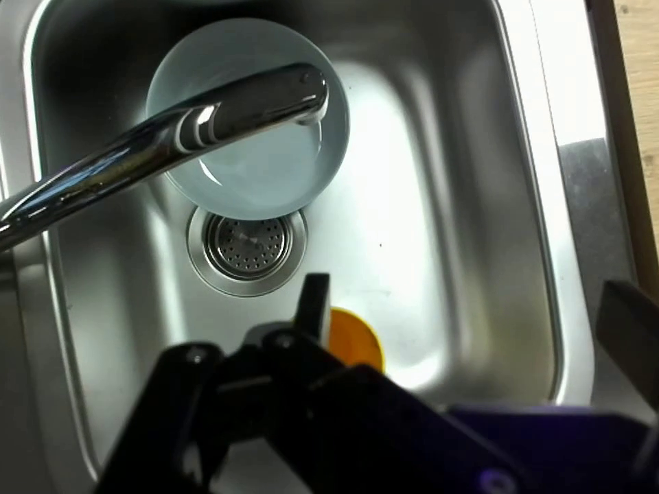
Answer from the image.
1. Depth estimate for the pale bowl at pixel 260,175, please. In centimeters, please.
Roughly 51.7cm.
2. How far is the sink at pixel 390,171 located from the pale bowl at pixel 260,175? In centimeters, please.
They're about 13.5cm apart.
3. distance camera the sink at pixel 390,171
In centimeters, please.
I'd estimate 52.9cm.
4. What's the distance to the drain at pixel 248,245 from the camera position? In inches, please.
20.4in or so.
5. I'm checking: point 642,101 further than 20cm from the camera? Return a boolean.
True
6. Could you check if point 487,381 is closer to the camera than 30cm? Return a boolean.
False
